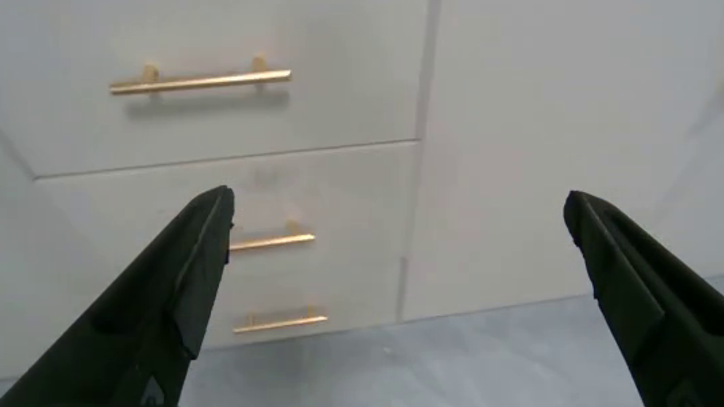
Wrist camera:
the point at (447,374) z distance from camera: 89.6 cm
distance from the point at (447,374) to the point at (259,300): 43.0 cm
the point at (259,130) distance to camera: 48.7 cm
